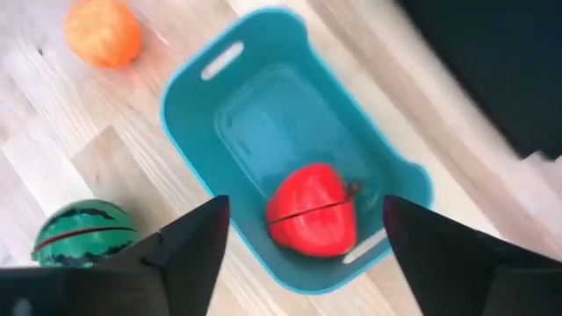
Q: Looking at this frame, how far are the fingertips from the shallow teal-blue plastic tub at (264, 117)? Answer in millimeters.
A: 118 mm
